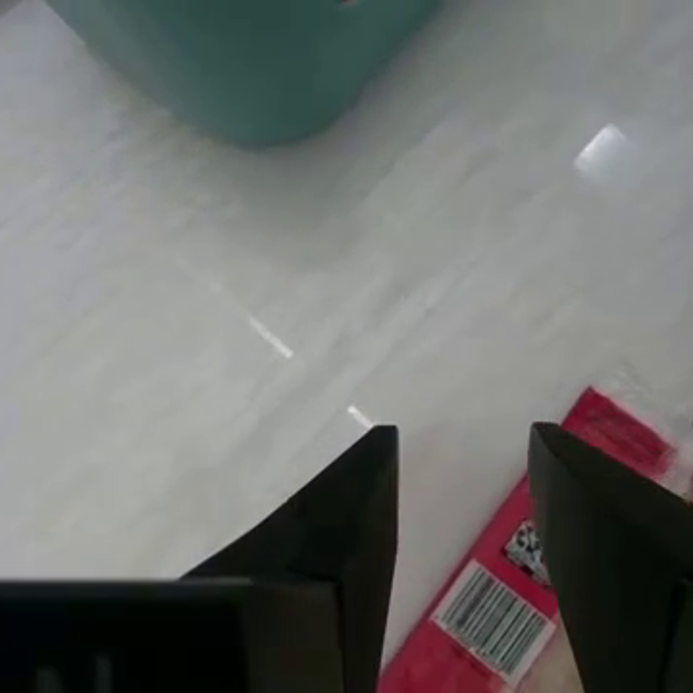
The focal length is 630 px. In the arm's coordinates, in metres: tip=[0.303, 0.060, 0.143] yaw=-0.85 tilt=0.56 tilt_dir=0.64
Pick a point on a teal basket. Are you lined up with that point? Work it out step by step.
Teal basket: pixel (256, 66)
Where the gripper would land: (418, 475)
Error right in the image ≈ -0.057 m
Error up in the image ≈ 0.131 m
Image right, in the arm's axes = (cos(yaw), sin(yaw)) = (cos(-0.85), sin(-0.85)) = (0.660, -0.751)
Image up, in the arm's axes = (-sin(yaw), cos(yaw)) = (0.751, 0.660)
Move = error right × image right + error up × image up = -0.057 × (0.660, -0.751) + 0.131 × (0.751, 0.660) = (0.061, 0.129) m
Target = tip + move = (0.303, 0.060) + (0.061, 0.129) = (0.364, 0.189) m
Length of the move = √(0.061² + 0.129²) = 0.143 m
Lined up (within 0.02 m)? 0.143 ≥ 0.02, so no
